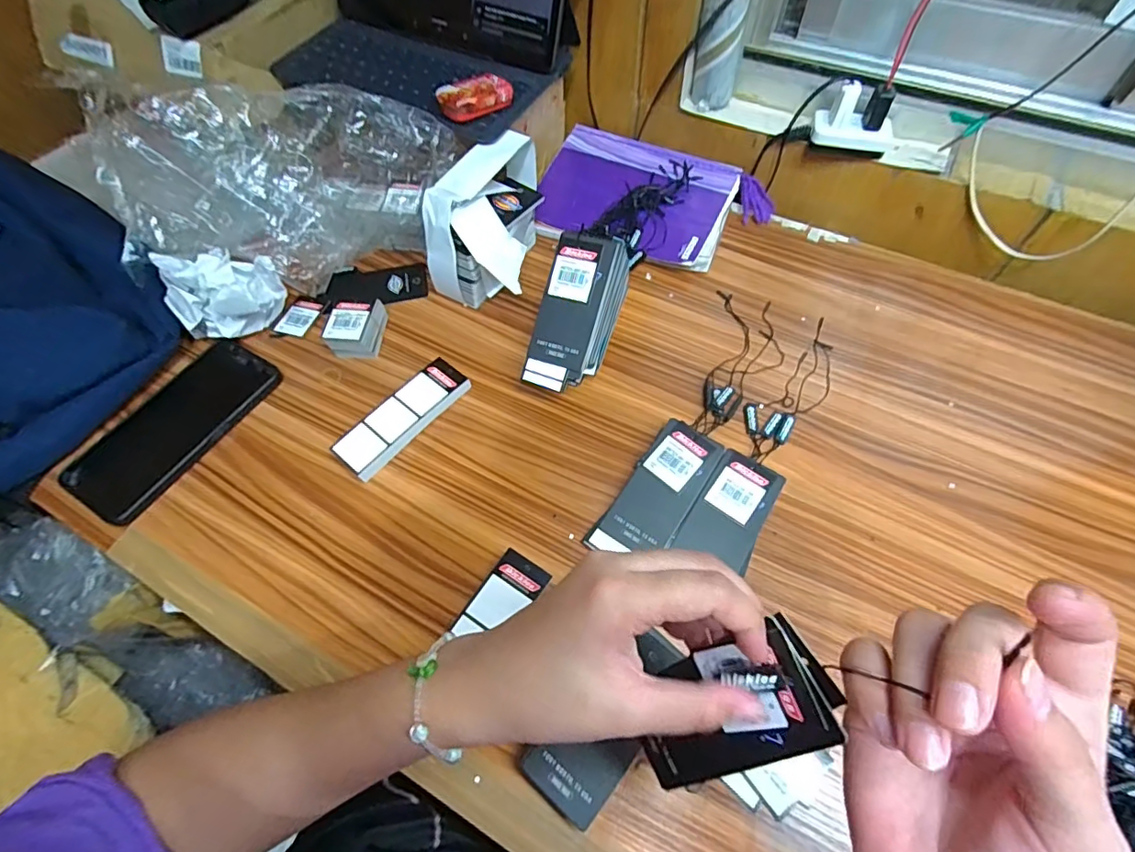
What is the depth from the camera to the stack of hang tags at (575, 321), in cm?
46.2
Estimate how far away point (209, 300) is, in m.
0.444
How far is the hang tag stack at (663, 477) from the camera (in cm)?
41.0
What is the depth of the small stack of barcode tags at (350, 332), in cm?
49.4
